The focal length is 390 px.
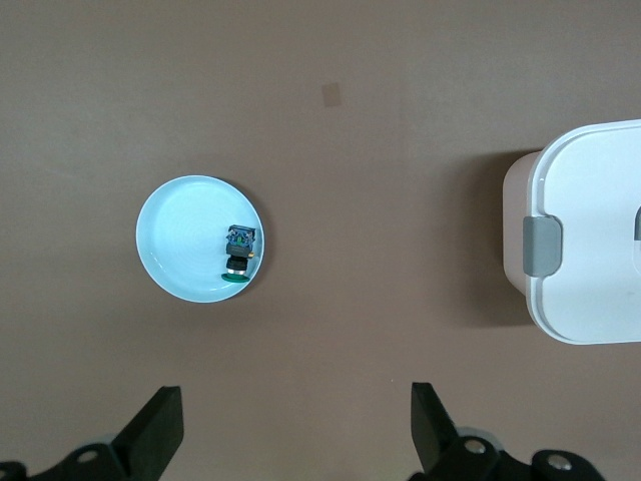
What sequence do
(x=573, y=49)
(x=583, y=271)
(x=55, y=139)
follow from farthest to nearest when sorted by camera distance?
(x=55, y=139), (x=573, y=49), (x=583, y=271)

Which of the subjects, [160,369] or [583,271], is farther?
[160,369]

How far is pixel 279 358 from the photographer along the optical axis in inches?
23.63

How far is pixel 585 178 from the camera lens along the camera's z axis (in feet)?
1.283

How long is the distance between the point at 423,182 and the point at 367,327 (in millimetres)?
228

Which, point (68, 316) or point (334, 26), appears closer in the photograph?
point (334, 26)

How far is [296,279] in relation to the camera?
576 millimetres

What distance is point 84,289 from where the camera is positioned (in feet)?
1.934

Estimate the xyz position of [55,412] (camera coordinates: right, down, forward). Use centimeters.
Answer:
(-43.9, 27.4, 63.0)

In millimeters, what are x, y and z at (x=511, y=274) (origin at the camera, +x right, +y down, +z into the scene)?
(255, 40, 525)

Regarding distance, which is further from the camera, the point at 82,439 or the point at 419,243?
the point at 82,439

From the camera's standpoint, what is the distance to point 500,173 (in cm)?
53.9

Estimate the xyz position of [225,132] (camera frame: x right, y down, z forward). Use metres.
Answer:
(-0.136, -0.156, 0.540)

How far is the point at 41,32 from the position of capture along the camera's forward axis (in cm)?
52.2

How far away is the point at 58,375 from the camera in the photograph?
0.617 metres

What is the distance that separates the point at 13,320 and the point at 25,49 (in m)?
0.399

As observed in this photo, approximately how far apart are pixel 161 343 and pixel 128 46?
43.0 centimetres

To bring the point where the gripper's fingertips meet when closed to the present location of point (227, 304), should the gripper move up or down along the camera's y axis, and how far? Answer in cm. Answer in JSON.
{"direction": "down", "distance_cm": 2.7}

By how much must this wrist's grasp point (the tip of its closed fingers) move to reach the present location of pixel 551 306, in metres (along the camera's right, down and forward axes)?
(0.256, 0.004, 0.251)

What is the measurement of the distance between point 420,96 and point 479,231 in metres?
0.206

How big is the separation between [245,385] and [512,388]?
41.5 centimetres

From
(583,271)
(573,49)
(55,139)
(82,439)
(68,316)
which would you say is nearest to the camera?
(583,271)

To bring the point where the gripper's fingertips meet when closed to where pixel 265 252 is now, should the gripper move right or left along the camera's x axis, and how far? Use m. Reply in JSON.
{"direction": "left", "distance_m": 0.074}

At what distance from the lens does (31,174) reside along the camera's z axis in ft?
1.834

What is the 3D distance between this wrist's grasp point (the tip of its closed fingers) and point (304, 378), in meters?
0.465

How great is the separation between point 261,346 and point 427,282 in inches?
10.57

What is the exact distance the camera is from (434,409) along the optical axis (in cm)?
12.6
